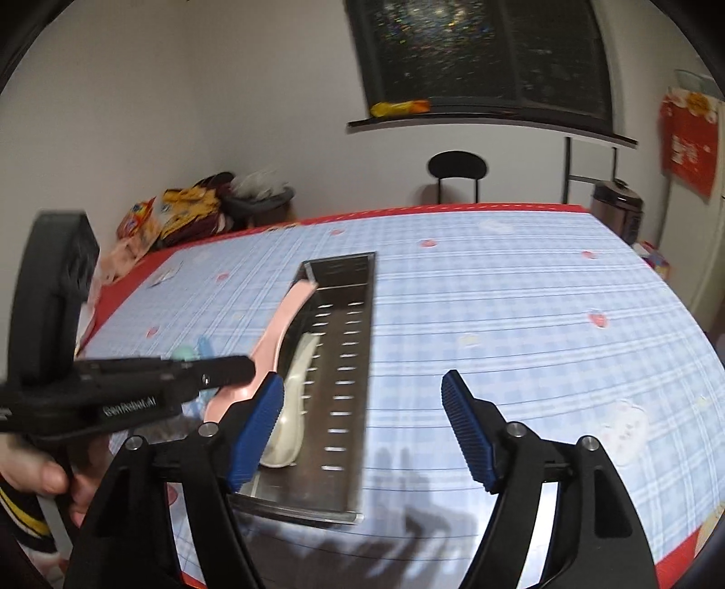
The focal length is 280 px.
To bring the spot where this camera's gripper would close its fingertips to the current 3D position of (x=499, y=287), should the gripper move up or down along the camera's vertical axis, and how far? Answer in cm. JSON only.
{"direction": "up", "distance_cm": 5.3}

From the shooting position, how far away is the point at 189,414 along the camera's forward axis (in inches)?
8.85

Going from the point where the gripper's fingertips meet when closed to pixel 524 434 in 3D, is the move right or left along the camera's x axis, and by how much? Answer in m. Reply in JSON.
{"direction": "right", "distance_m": 0.049}

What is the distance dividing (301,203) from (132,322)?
1066mm

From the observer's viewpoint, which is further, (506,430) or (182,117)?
(182,117)

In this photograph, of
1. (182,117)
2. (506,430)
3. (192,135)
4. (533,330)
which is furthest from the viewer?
(192,135)

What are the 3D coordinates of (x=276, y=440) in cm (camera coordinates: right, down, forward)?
(-6.3, 10.3, 18.2)

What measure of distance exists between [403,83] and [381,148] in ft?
1.193

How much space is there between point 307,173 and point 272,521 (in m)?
1.333

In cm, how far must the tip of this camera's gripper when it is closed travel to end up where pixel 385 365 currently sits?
11.9

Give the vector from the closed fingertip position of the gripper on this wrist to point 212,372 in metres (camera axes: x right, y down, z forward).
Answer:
(-0.086, 0.004, 0.011)

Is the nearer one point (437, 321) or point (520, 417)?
point (520, 417)

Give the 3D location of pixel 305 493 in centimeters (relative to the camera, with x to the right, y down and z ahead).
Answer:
(-3.9, 13.4, 16.0)

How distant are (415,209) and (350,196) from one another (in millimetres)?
806

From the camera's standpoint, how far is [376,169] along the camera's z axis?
117.7 centimetres

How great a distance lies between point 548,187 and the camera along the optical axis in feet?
3.496

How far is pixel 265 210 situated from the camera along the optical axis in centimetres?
106.7

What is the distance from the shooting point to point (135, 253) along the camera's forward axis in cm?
69.1

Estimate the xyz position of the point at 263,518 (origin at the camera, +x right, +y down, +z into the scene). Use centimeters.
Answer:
(-6.9, 15.4, 14.4)

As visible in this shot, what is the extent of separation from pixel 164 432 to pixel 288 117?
1310 millimetres

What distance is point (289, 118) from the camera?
106.2 centimetres

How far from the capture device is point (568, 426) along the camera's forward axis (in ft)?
0.504

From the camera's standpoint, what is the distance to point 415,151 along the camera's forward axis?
1.101 m

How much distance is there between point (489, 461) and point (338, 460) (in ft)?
0.473

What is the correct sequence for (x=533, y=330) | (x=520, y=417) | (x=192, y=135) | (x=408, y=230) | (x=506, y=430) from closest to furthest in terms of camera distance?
(x=506, y=430) → (x=520, y=417) → (x=533, y=330) → (x=408, y=230) → (x=192, y=135)

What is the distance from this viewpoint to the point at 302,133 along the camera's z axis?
3.621 feet

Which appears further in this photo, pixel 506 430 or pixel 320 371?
pixel 320 371
